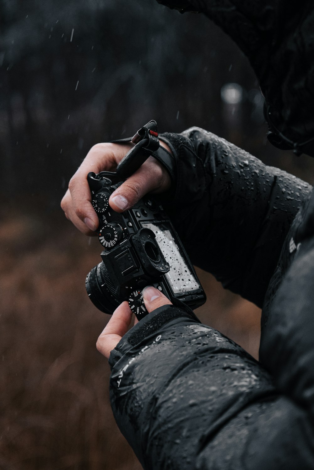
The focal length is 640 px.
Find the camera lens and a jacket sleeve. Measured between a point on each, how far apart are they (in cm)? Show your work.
Camera lens: pixel (101, 289), depth ≈ 57.7 cm
Jacket sleeve: pixel (231, 210), depth ≈ 59.3 cm
Difference across the image ≈ 13.9 cm
Depth difference = 59.3 − 57.7 = 1.6 cm
Straight-line distance = √(difference across the image² + depth difference²) = √(13.9² + 1.6²) = 14.0 cm
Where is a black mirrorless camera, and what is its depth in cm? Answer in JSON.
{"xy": [138, 242], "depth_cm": 52.2}
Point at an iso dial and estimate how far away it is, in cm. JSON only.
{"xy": [137, 304], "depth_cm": 51.9}
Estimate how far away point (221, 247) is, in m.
0.607
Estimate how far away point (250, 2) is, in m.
0.388
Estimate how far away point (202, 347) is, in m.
0.411
